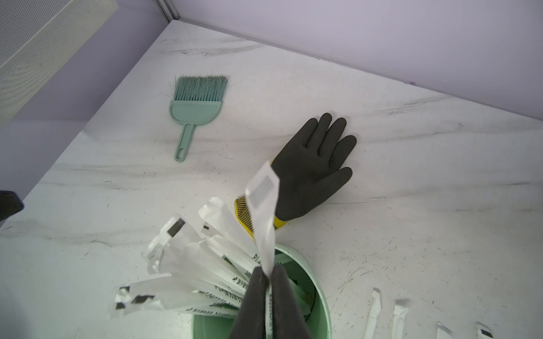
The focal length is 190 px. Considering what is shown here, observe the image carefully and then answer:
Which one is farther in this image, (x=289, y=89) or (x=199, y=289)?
(x=289, y=89)

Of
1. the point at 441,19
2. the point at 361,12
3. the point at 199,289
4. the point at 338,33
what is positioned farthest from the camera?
the point at 338,33

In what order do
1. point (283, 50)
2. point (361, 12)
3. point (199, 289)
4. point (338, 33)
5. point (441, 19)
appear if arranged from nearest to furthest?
point (199, 289)
point (441, 19)
point (361, 12)
point (338, 33)
point (283, 50)

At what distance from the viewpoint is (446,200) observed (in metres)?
0.296

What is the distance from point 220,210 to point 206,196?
24.7cm

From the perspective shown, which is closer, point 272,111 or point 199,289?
point 199,289

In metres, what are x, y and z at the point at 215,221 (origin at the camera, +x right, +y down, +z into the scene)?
(-0.034, 0.030, 0.118)

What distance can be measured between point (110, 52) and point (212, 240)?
1.892 feet

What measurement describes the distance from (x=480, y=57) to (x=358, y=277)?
0.362 m

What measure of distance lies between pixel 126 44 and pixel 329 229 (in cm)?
62.2

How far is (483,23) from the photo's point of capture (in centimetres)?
27.2

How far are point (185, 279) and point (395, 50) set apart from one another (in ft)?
1.468

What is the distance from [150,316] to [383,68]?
57.9 centimetres

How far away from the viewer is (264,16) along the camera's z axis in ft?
1.393

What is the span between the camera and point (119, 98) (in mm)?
462

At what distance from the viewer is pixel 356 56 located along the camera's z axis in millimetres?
398

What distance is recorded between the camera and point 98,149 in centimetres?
41.9

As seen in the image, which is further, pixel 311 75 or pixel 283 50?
pixel 283 50

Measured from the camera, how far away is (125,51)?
1.581 feet

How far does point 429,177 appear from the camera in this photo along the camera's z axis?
30.9cm

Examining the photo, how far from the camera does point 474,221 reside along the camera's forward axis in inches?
11.15

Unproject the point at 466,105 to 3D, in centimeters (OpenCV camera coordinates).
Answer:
(33.3, -10.3, 33.8)

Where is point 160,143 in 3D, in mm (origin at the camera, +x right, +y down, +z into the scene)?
(-232, -51, 400)
